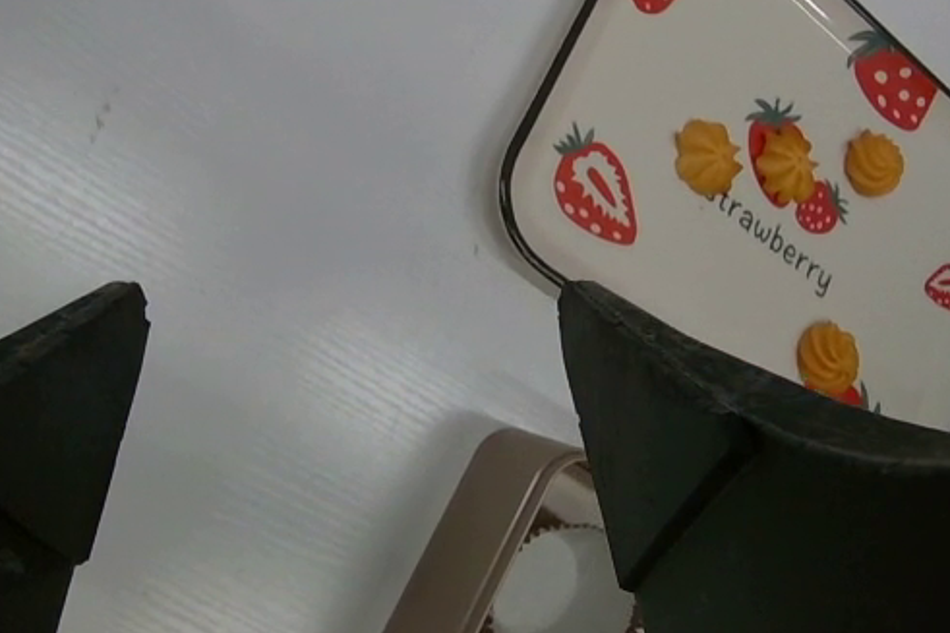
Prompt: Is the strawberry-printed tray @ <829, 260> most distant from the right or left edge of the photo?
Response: Left

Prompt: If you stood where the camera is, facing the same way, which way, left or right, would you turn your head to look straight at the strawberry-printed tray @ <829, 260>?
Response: Right

